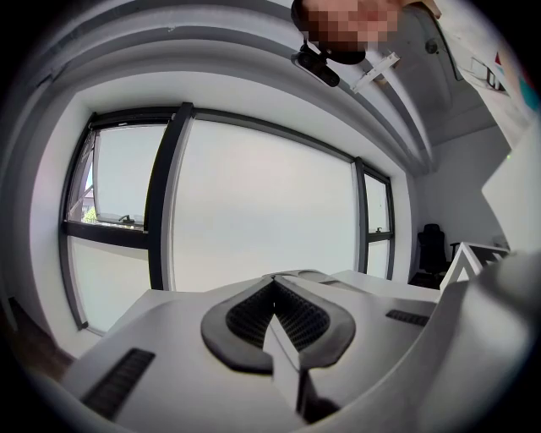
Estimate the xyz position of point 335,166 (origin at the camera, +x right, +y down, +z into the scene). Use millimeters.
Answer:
(636, -502, 1155)

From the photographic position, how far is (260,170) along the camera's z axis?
86.0cm

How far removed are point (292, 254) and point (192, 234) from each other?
2.219 ft

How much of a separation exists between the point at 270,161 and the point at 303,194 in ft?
1.184

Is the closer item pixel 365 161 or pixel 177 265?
pixel 177 265

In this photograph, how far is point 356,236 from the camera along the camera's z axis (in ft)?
3.846

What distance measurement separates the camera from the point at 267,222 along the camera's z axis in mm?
846

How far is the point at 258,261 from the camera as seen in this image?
0.799 metres

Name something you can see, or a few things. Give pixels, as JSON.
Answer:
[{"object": "office chair", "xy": [434, 246]}]

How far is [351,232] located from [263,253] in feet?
3.037

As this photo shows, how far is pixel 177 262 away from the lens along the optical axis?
61.4cm

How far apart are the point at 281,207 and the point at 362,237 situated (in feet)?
3.019

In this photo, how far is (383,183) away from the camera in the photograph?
4.894 feet

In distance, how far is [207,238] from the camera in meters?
0.700

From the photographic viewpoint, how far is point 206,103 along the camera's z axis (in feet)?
2.099

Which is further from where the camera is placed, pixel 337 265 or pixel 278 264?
pixel 337 265

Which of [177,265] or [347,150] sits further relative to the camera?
[347,150]

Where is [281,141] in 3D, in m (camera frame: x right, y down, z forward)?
(0.084, -0.607, 0.950)
